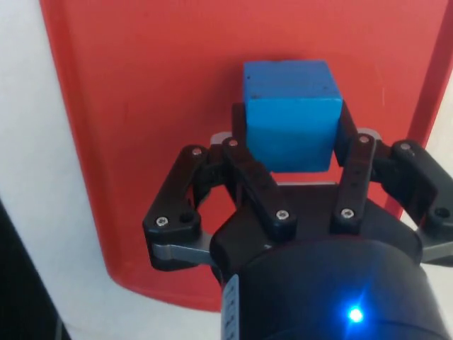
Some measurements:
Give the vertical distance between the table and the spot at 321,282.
about 212 millimetres
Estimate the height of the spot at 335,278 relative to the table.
about 211 millimetres
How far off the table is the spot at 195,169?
about 140 millimetres
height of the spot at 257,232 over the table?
about 183 millimetres
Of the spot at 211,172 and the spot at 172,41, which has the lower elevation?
the spot at 172,41
